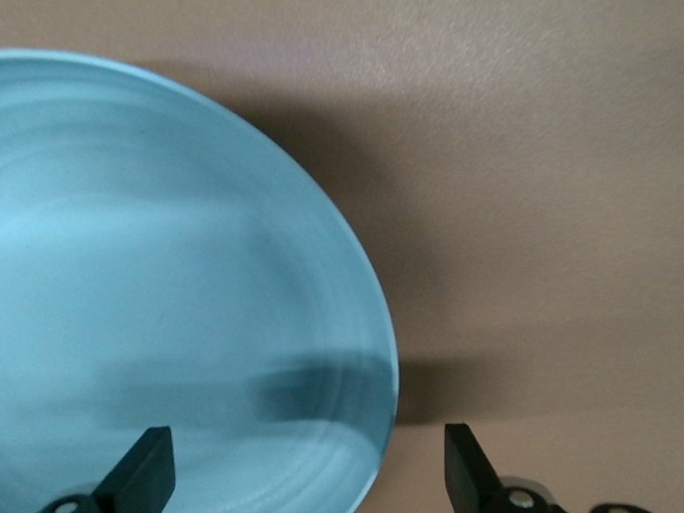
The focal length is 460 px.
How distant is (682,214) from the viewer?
0.151 m

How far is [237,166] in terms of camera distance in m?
0.143

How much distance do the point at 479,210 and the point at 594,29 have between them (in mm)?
61

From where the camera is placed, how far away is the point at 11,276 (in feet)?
0.530

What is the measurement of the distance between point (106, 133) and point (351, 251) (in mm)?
85

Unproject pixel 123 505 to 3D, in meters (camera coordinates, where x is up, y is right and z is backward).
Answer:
(-0.063, -0.055, -0.114)

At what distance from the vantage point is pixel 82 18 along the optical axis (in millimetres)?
136

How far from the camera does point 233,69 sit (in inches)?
5.50

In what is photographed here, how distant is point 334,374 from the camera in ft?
0.543

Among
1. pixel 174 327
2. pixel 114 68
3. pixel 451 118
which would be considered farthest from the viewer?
pixel 174 327

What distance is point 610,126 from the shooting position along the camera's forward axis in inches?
5.61

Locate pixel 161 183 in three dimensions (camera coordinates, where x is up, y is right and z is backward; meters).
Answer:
(0.024, -0.059, -0.150)

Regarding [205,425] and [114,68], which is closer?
[114,68]

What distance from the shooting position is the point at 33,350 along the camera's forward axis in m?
0.171

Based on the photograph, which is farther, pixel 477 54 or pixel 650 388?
pixel 650 388

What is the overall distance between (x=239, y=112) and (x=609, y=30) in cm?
11.3

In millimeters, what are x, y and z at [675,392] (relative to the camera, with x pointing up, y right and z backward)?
(-51, 125, -171)

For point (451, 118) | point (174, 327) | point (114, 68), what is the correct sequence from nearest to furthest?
point (114, 68)
point (451, 118)
point (174, 327)

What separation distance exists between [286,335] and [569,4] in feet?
0.447

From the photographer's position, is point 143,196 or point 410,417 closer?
point 143,196

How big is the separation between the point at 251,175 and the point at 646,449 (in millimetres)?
184

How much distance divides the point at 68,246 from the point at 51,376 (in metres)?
0.055

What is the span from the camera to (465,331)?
0.165 m
